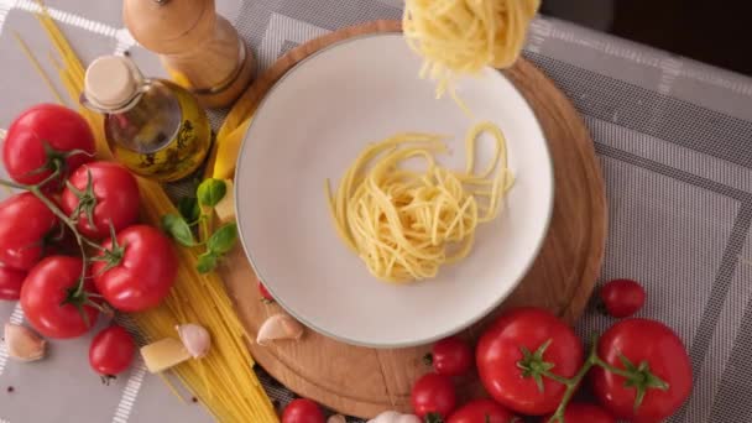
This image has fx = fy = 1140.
distance from camera to the small red tomato seen at x=136, y=269?
A. 31 inches
B. 100 inches
C. 181 inches
D. 56 inches
Answer:
A
Less than 20 inches from the camera: is that where the white ceramic plate is?
A. Yes
B. No
Answer:
B
Looking at this photo, what's the depth of the glass olive oil bottle?
A. 331 inches
B. 150 inches
C. 31 inches
D. 68 inches
Answer:
C
At what distance from the camera does the bottle cork stopper appear?
A. 50 inches
B. 29 inches
Answer:
B
Please report the distance between the lens and the red tomato seen at x=511, y=356.
A. 29 inches
B. 46 inches
Answer:
A
